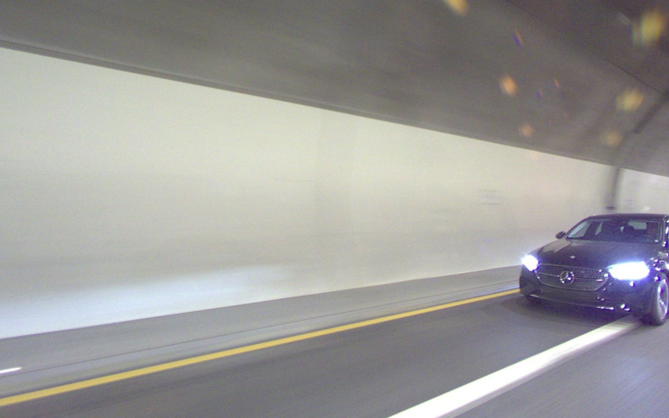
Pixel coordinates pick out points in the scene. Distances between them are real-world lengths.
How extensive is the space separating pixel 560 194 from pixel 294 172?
946 cm

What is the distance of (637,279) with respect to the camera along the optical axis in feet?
18.2

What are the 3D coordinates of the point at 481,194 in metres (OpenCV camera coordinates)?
(3.57, -0.35, 10.47)

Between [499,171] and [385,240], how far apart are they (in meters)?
4.33

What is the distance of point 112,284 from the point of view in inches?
213

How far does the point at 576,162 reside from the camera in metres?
13.2

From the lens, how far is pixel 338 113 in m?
7.52

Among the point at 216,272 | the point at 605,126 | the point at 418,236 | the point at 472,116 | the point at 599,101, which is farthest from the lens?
the point at 605,126

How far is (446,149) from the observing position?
31.1 ft

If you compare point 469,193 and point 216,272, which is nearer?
point 216,272

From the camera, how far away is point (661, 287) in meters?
5.55

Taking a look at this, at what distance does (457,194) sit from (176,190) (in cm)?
626

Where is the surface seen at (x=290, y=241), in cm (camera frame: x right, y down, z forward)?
(-70, 50, 707)

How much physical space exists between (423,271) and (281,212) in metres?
3.35

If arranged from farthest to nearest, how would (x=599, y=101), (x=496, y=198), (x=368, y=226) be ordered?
1. (x=599, y=101)
2. (x=496, y=198)
3. (x=368, y=226)

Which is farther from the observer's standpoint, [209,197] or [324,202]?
[324,202]

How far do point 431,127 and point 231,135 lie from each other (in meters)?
4.37

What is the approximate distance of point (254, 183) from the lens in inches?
267

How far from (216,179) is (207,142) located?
53 cm

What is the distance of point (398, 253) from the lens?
27.8 feet

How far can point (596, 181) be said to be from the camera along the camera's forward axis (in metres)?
14.5

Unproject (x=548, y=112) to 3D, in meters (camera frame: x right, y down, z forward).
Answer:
(5.67, -2.46, 11.31)
